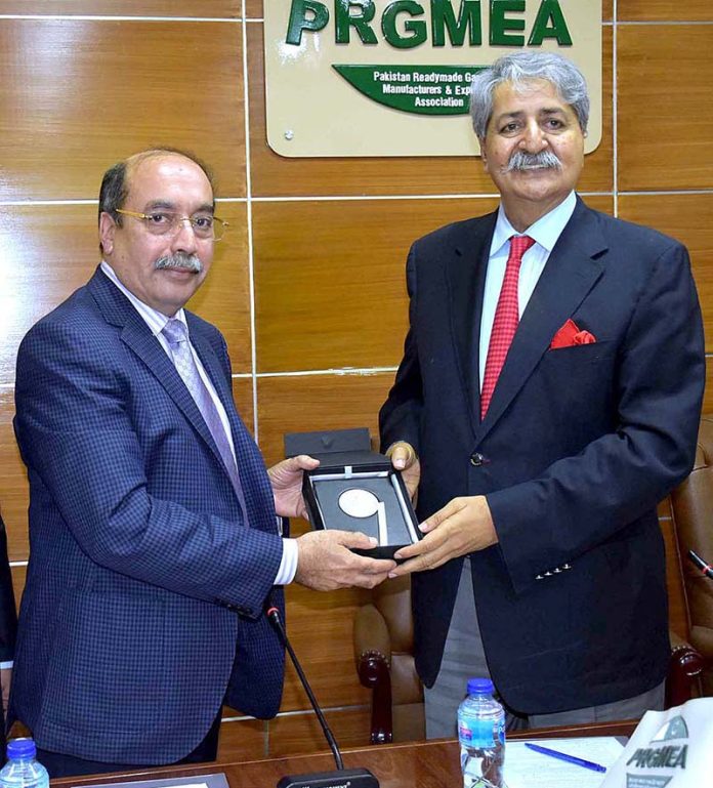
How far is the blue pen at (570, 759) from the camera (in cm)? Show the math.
Opposite edges: (524, 744), (606, 771)
True size parallel to the image plane ≈ 13.7 cm
Apparent size = √((606 − 524)² + (771 − 744)²) = 86 px
Focal length ≈ 1010 px
Depth = focal length × true size ÷ apparent size = 1010 × 13.7 ÷ 86 = 160.9 cm
